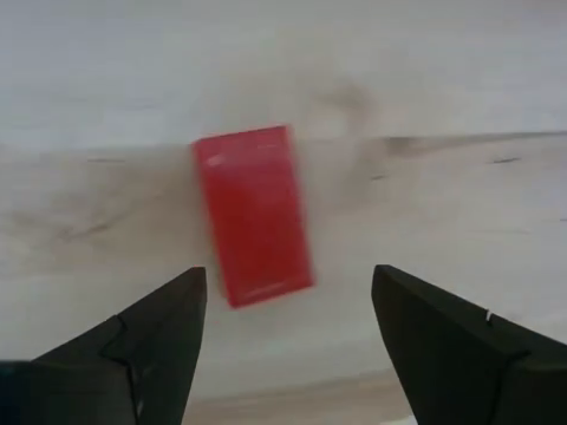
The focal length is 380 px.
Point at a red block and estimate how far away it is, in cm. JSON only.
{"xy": [246, 164], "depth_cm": 14.0}
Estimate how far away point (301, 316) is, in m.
0.167
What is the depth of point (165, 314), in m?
0.074
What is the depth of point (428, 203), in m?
0.178
